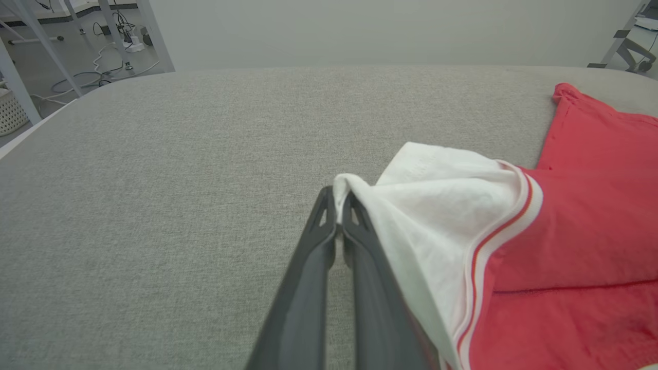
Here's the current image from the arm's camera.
Question: Tell me how far into the scene the surface at (x=554, y=132) sits, measured from the camera. Give it in millimeters. A rough figure will do. Leave out the unit.
Answer: 254

Question: 400 mm: is the surface at (x=377, y=160) farther than that from the camera? (Y/N)
Answer: N

Question: The surface at (x=107, y=69) — depth, in millimeters? A rough figure will do. Leave out the unit.
Answer: 1309

Question: Is the distance from the camera to the surface at (x=191, y=204) greater than the distance to the surface at (x=300, y=86)? (Y/N)
Answer: N

Question: From the viewpoint of this shot, is the surface at (x=217, y=219) under 300 mm away? (Y/N)
Answer: Y

Question: distance camera the surface at (x=378, y=58)
Give it in millimeters. A rough figure will do. Leave out the unit.
Answer: 639

